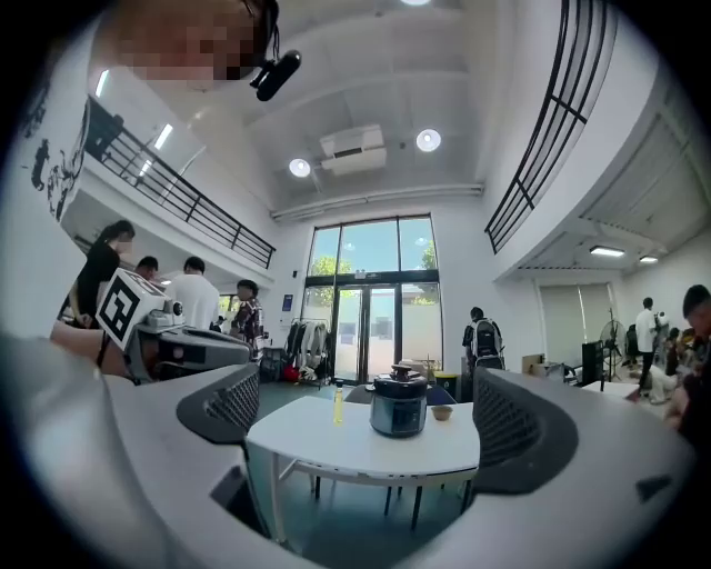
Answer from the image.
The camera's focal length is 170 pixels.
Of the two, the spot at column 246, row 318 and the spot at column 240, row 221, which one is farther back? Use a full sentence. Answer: For the spot at column 246, row 318 versus the spot at column 240, row 221, the deeper object is the spot at column 240, row 221.
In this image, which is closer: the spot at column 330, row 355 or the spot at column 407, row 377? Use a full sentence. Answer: In the depth comparison of the spot at column 330, row 355 and the spot at column 407, row 377, the closer one is the spot at column 407, row 377.
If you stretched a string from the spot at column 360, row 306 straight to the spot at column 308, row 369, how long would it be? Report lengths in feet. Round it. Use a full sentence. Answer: The distance separating the spot at column 360, row 306 and the spot at column 308, row 369 is roughly 7 ft.
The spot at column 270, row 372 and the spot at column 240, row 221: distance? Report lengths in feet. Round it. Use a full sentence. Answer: The vector from the spot at column 270, row 372 to the spot at column 240, row 221 has a length of 15 ft.
